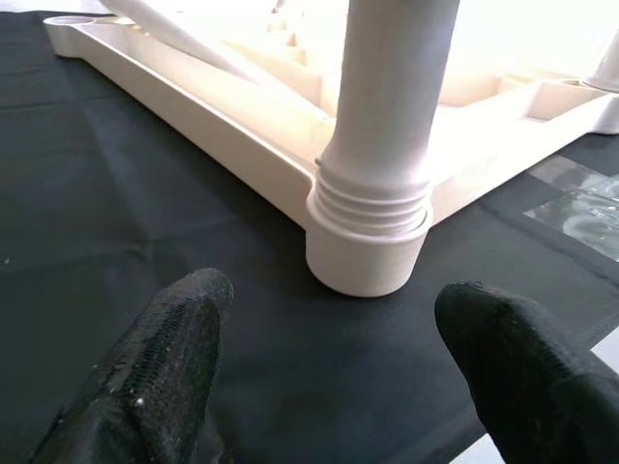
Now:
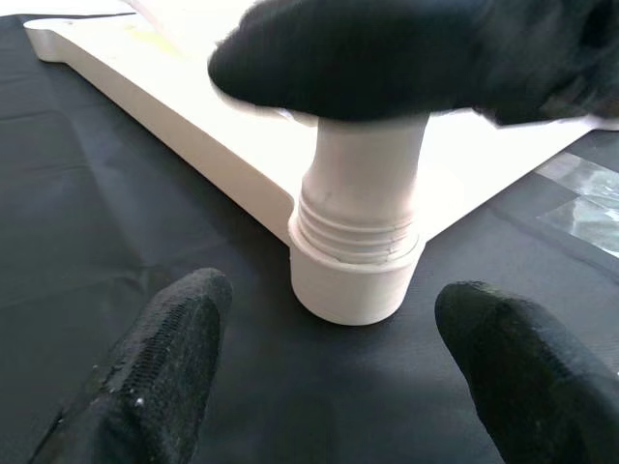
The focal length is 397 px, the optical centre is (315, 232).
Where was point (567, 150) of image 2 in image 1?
[559, 152]
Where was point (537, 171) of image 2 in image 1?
[529, 172]
